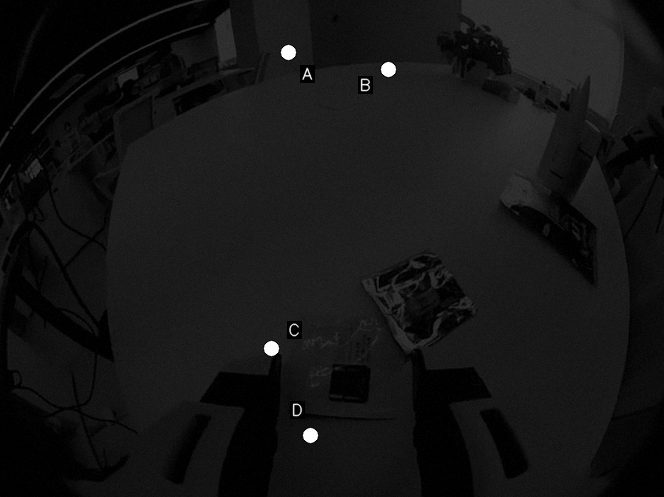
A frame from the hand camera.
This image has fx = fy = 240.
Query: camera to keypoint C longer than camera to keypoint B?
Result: No
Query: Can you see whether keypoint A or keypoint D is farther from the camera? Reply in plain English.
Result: Of keypoint A and keypoint D, the one sitting further away is keypoint A.
